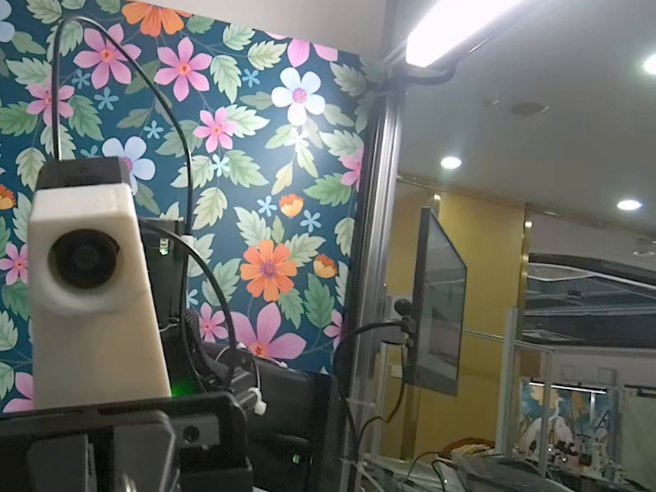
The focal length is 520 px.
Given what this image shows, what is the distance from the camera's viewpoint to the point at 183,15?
81.1 centimetres

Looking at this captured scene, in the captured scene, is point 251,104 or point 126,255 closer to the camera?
point 126,255

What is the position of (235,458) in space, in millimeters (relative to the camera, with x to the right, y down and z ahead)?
(-35, 75, 194)

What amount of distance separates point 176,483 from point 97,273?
0.080 meters

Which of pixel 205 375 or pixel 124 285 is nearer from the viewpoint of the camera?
pixel 124 285

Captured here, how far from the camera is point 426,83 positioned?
86.6 cm

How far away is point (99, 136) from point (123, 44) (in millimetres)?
147

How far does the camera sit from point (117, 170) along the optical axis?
0.534ft

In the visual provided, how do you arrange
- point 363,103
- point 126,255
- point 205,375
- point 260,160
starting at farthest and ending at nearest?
point 363,103 → point 260,160 → point 205,375 → point 126,255

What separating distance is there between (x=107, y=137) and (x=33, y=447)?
26.13 inches

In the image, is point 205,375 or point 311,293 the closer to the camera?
point 205,375

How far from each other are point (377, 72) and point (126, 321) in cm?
81.4

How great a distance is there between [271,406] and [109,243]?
0.360 metres

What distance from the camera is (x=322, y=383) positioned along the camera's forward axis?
20.72 inches

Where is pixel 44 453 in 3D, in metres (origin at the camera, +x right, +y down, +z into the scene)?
(-0.089, 0.064, 0.147)

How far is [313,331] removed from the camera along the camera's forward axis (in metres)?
0.825

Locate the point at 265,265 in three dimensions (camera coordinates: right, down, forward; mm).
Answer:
(-99, 28, 808)

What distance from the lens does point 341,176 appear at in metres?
0.884

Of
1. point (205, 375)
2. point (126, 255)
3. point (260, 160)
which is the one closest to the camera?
point (126, 255)

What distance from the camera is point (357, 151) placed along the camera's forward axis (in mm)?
901

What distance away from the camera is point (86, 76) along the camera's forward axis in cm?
72.9

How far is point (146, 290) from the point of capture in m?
0.159

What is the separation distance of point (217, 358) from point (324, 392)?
23.1 centimetres
